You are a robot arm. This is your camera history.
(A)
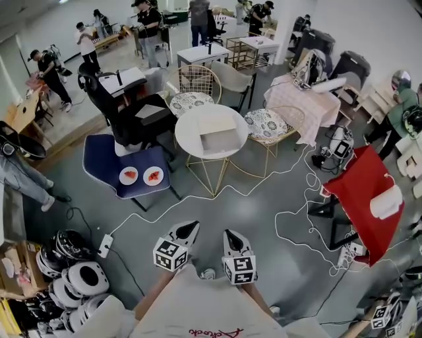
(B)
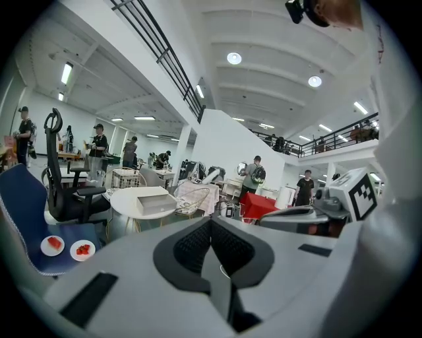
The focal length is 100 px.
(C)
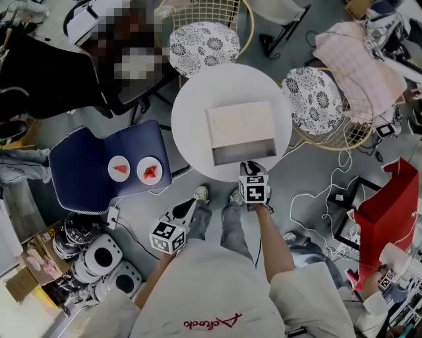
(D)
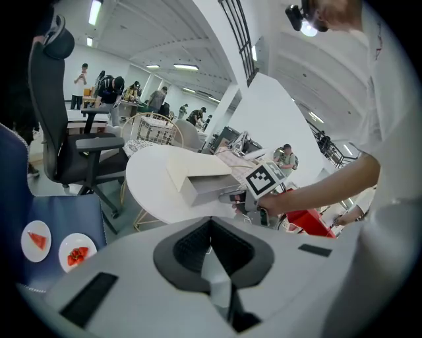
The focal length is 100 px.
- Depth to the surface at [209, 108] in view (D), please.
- roughly 16.6 ft
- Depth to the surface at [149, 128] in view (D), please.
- roughly 4.6 ft
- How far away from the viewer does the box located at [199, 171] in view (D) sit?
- roughly 1.0 ft
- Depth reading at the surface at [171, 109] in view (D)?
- roughly 17.3 ft
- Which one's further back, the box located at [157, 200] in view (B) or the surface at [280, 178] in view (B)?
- the surface at [280, 178] in view (B)
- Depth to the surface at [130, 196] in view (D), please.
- roughly 2.8 ft
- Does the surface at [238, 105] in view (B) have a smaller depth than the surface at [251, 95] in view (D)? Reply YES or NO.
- NO
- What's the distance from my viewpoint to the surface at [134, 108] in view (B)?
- roughly 9.7 ft
